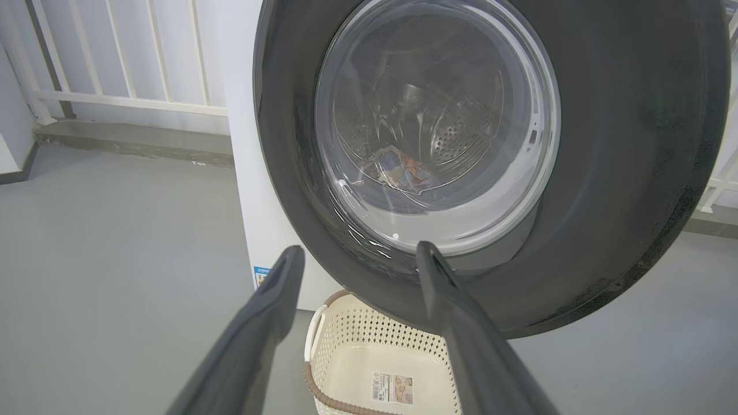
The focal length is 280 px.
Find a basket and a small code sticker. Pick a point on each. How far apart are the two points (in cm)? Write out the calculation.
Basket: at (377, 366), depth ≈ 53.1 cm
Small code sticker: at (390, 385), depth ≈ 50.2 cm
Offset in the image plane ≈ 2.8 cm
Depth offset = 53.1 - 50.2 = 2.9 cm
Distance = √(offset in the image plane² + depth offset²) = √(2.8² + 2.9²) = 4.0 cm
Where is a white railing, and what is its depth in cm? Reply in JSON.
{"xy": [113, 100], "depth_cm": 118.8}
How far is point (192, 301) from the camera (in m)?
0.621
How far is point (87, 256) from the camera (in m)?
0.700
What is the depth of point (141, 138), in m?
1.198
